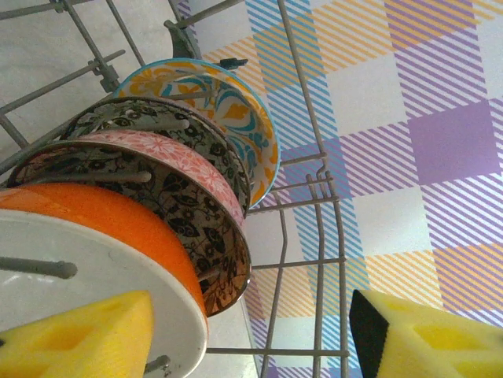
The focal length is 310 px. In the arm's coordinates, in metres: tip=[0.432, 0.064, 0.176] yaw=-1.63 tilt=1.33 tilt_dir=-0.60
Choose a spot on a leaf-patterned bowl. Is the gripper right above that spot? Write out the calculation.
Leaf-patterned bowl: at (238, 110)
Spot straight below the gripper: (166, 314)
Gap right in the image ≈ 0.044 m
Gap up in the image ≈ 0.132 m
Image right, in the arm's axes = (cos(yaw), sin(yaw)) = (cos(-1.63), sin(-1.63)) = (-0.059, -0.998)
Image up, in the arm's axes = (-sin(yaw), cos(yaw)) = (0.998, -0.059)
Move = gap right × image right + gap up × image up = 0.044 × (-0.059, -0.998) + 0.132 × (0.998, -0.059) = (0.129, -0.052) m
New position = tip + move = (0.432, 0.064) + (0.129, -0.052) = (0.561, 0.012) m
Length of the move = √(0.129² + (-0.052)²) = 0.139 m
Lined up (within 0.02 m)? 0.139 ≥ 0.02, so no
